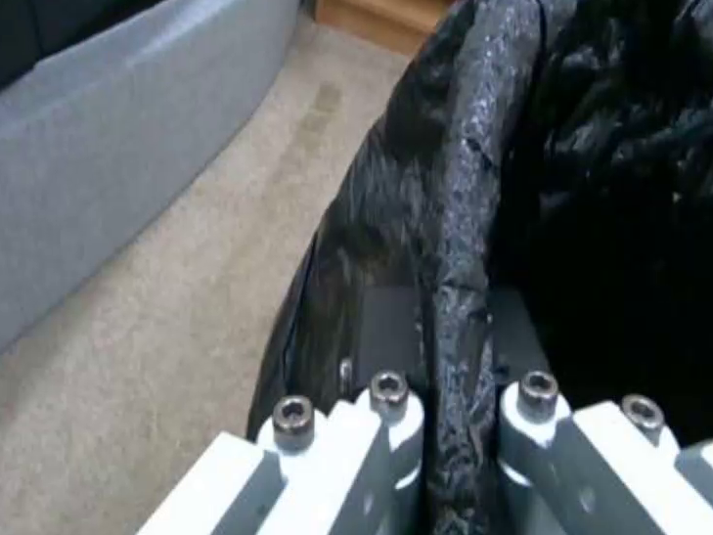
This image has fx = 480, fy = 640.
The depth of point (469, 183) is 11.0 centimeters.
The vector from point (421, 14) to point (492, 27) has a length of 101.5 centimeters.
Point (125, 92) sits 52.8 centimeters from the camera.
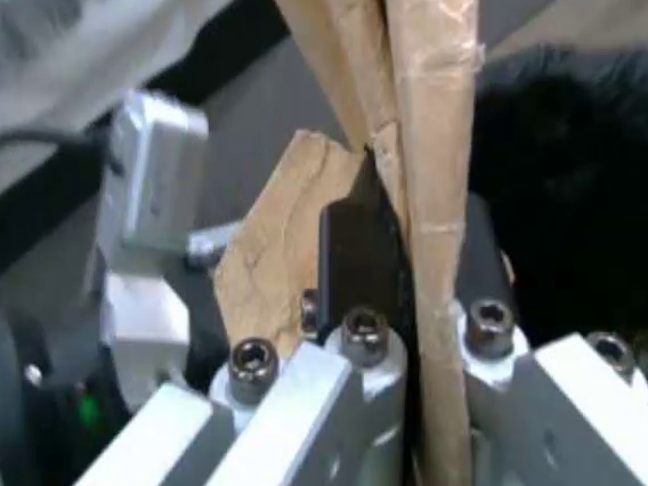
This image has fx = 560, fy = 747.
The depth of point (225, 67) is 71.6 centimeters.
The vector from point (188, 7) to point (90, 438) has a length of 45.5 centimeters.
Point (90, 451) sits 21.0 centimeters from the camera.
